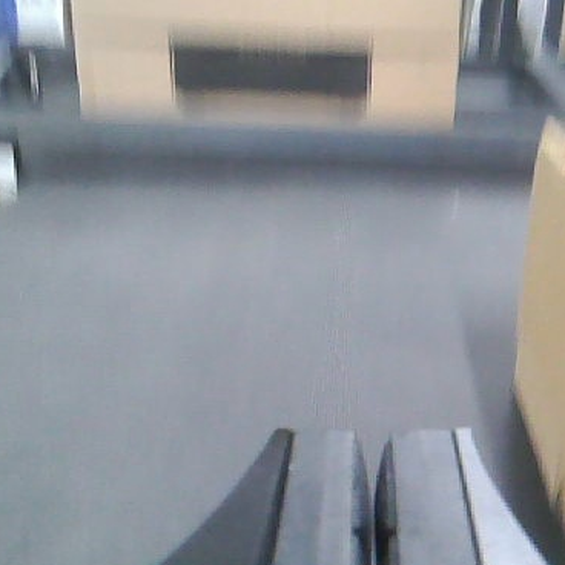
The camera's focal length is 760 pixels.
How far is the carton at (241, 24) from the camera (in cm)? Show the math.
True span ≈ 44.5 cm
Edge pixels: (72, 24), (459, 26)
Span in the image = √((459 - 72)² + (26 - 24)²) = 387 px
Depth = focal length × true span / span in the image = 760 × 44.5 / 387 = 87.4 cm
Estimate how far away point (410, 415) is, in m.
0.55
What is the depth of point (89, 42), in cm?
87.2
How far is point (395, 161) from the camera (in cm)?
94.7
